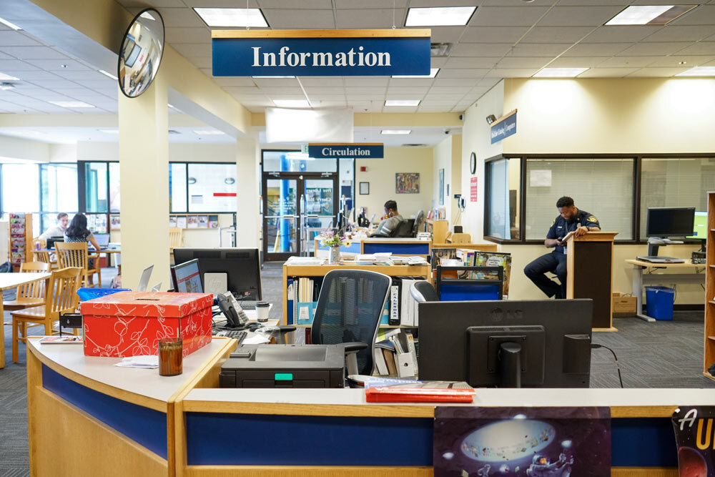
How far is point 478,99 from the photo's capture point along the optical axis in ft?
29.2

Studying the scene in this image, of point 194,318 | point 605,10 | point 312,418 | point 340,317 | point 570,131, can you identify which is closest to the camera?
point 312,418

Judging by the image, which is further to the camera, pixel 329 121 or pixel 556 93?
pixel 329 121

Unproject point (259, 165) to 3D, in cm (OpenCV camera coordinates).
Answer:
(-239, -179, 1306)

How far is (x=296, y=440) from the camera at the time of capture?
4.79 ft

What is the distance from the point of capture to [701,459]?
1.38 m

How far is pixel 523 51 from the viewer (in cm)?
607

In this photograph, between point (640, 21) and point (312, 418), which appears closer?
point (312, 418)

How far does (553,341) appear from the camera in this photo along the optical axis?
5.80 feet

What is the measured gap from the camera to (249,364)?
1.73 metres

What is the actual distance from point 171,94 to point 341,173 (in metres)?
7.80

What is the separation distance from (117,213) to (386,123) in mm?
7577

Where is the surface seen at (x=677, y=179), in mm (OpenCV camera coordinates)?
(4456, -817, 7418)

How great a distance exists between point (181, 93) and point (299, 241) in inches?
285

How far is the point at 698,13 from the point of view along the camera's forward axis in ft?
16.1

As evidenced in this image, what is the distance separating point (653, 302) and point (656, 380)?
2808 mm

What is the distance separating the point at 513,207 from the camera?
7.50 meters

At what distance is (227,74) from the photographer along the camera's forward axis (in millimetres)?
3523

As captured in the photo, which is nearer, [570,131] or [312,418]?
[312,418]

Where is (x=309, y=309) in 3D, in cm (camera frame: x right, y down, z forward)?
(-38, 56, 424)

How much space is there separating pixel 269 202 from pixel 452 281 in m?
9.99

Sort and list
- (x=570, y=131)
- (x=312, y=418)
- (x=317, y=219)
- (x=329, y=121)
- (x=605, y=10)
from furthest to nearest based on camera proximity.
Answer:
1. (x=317, y=219)
2. (x=329, y=121)
3. (x=570, y=131)
4. (x=605, y=10)
5. (x=312, y=418)

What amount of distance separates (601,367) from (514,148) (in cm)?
346
